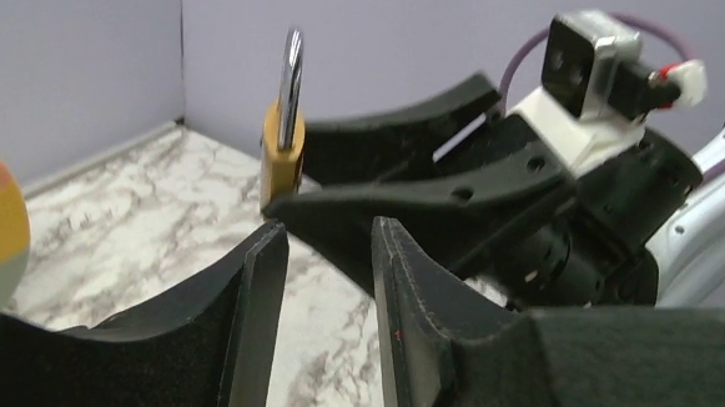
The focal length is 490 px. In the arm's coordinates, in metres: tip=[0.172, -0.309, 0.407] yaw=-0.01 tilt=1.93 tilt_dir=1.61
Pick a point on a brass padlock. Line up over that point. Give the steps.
Brass padlock: at (282, 129)
Where the gripper would land: below the picture
Error right in the picture ≈ -0.021 m
Error up in the picture ≈ 0.051 m
Picture right, in the arm's axes = (cos(yaw), sin(yaw)) = (cos(-0.01), sin(-0.01)) = (1.000, -0.010)
Picture up, in the arm's axes = (-sin(yaw), cos(yaw)) = (0.010, 1.000)
Move = error right × picture right + error up × picture up = -0.021 × (1.000, -0.010) + 0.051 × (0.010, 1.000) = (-0.020, 0.051) m
Goal = tip + move = (0.172, -0.309) + (-0.020, 0.051) = (0.152, -0.258) m
Length of the move = √((-0.020)² + 0.051²) = 0.055 m
Already lined up (within 0.02 m)? 0.055 ≥ 0.02, so no
